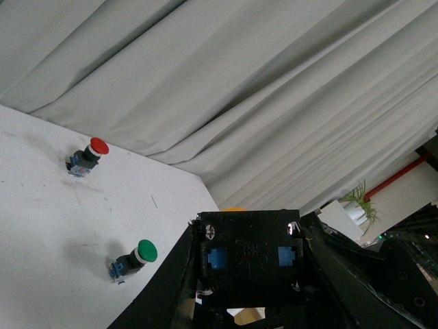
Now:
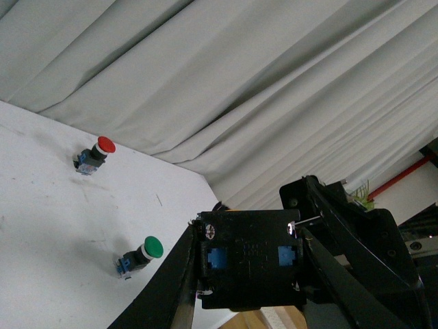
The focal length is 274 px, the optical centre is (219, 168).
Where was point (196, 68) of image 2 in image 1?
[191, 68]
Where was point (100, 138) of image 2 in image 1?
[93, 139]
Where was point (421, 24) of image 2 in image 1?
[418, 24]
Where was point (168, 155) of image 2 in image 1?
[163, 156]
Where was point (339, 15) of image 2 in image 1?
[336, 15]
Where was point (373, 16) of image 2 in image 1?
[369, 16]
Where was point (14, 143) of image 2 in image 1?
[3, 145]
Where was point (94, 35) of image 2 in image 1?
[86, 34]
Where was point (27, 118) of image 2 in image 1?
[17, 119]
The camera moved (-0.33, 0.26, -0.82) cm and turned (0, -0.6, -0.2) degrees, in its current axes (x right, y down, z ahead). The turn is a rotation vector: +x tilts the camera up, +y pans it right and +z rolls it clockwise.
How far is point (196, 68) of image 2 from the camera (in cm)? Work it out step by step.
Match in image 1: (191, 68)
Lens distortion: small
With the camera's turn undone = (191, 68) rotated by (0, 0.6, 0.2) degrees = (194, 68)
Disparity in x = 194 - 196 = -2 px, too small to triangulate
Estimated depth ≈ 59.7 cm
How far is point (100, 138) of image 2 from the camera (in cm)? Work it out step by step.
Match in image 1: (93, 139)
Lens distortion: small
With the camera's turn undone = (93, 139) rotated by (0, 0.6, 0.2) degrees = (97, 139)
Disparity in x = 97 - 100 = -3 px, too small to triangulate
Estimated depth ≈ 49.9 cm
